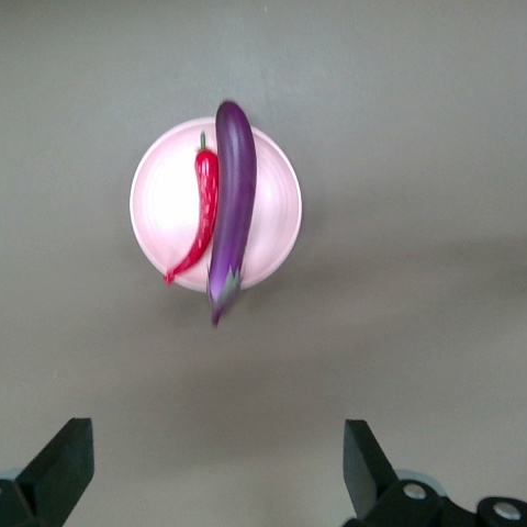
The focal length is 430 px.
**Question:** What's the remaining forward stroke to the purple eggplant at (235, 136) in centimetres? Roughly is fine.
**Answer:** 27 cm

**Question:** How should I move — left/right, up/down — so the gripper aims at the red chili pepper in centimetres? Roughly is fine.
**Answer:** left 4 cm, up 15 cm

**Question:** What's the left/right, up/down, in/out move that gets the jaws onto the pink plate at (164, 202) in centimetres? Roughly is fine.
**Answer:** left 9 cm, up 11 cm, forward 35 cm

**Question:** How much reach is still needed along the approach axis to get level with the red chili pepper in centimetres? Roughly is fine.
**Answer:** 32 cm

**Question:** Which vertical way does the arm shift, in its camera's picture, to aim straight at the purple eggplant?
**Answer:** up

